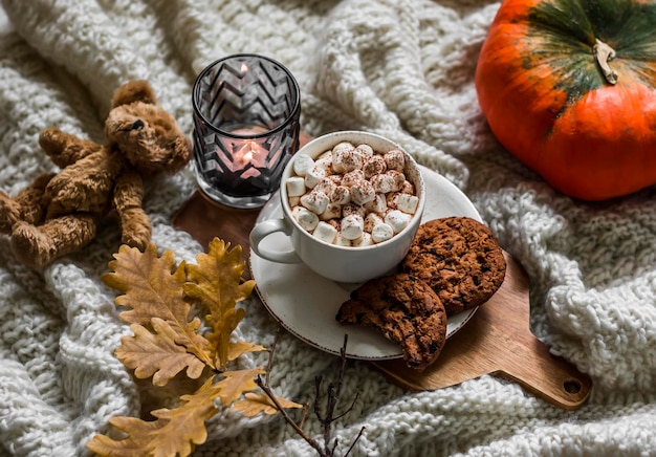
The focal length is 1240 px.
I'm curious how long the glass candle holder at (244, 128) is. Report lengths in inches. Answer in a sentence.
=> Lengthwise, the glass candle holder at (244, 128) comes in at around 4.3 in.
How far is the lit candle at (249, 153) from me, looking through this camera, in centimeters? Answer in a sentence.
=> The camera is separated from the lit candle at (249, 153) by 87.3 cm.
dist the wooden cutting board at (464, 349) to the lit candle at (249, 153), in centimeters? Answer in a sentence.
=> The lit candle at (249, 153) lies at a distance from the wooden cutting board at (464, 349) of about 20.3 cm.
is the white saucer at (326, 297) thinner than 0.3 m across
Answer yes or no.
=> yes
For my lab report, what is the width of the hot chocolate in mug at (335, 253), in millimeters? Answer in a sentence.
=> Width-wise, the hot chocolate in mug at (335, 253) comes in at 95 mm.
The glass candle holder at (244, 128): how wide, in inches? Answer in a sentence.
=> Edge to edge, the glass candle holder at (244, 128) spans 2.9 in.
